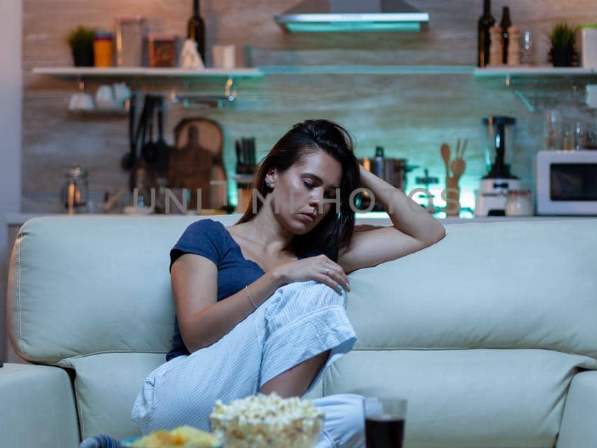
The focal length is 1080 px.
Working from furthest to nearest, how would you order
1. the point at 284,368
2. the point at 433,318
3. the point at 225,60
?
the point at 225,60 > the point at 433,318 > the point at 284,368

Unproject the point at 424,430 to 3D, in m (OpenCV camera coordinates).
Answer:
(0.28, 0.46, 2.41)

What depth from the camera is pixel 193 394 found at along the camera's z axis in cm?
217

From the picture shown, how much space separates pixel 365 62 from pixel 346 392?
305 cm

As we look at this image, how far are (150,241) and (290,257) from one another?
0.34 m

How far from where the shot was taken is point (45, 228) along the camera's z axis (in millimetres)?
2532

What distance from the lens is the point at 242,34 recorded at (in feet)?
17.3

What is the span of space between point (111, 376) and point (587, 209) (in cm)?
286

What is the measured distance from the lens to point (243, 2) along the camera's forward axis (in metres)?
5.27

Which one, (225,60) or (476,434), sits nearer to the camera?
(476,434)

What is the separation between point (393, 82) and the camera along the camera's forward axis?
5264mm

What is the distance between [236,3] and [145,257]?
2.97m

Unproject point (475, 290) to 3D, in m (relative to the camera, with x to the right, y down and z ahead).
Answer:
(0.41, 0.15, 2.53)

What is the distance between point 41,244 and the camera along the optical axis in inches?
98.9

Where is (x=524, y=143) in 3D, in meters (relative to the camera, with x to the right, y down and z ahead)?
(1.09, -0.39, 5.20)

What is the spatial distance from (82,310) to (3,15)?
10.6 ft

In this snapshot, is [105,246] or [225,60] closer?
[105,246]

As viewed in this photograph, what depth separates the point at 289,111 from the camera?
529cm

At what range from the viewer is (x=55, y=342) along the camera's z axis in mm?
2449

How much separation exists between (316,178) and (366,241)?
0.22 meters

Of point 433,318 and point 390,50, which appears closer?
point 433,318

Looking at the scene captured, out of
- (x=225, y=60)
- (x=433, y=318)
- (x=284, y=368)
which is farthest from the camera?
(x=225, y=60)

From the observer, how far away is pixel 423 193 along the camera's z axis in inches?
201
